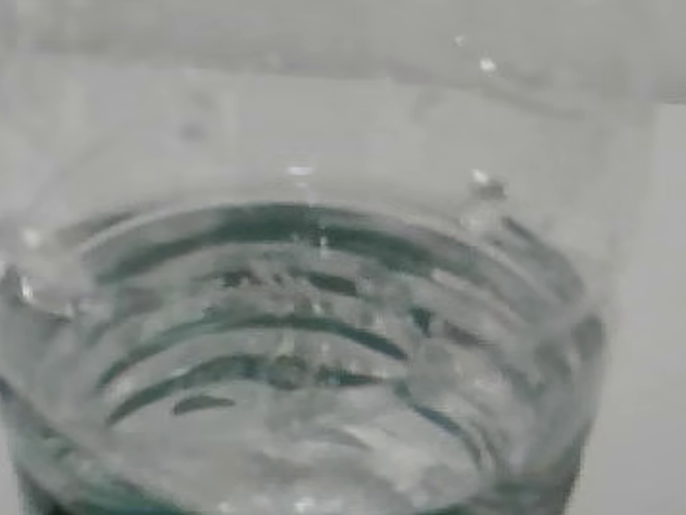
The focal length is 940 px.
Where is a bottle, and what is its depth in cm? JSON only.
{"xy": [294, 204], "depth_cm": 29.6}
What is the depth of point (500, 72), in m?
0.37
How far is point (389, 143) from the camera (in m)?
0.33
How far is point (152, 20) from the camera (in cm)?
39.1
